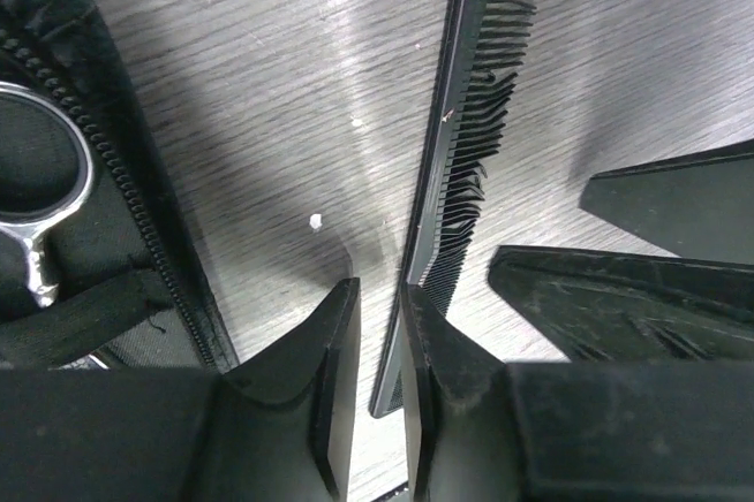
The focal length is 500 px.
gap fingertips the scissors (cm): 8.9
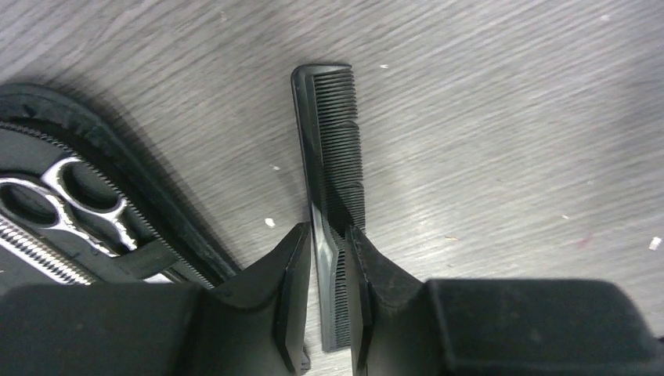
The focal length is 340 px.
gap fingertips the scissors (cm): 10.8
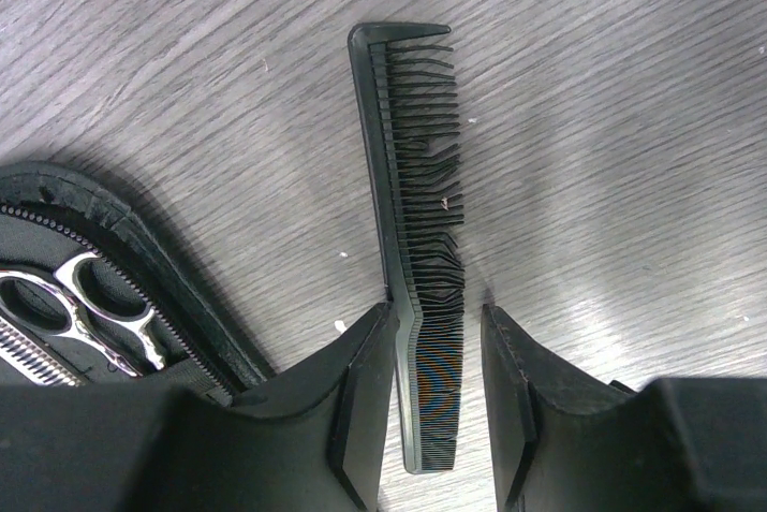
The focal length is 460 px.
gap fingertips the scissors (cm): 11.2
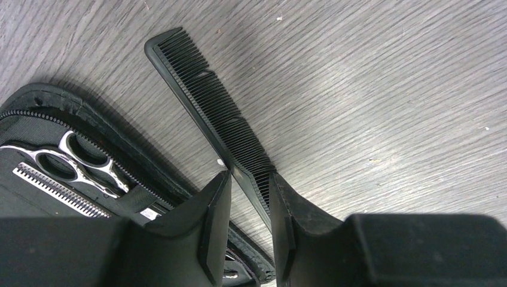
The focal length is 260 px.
gap fingertips the scissors (cm): 10.2
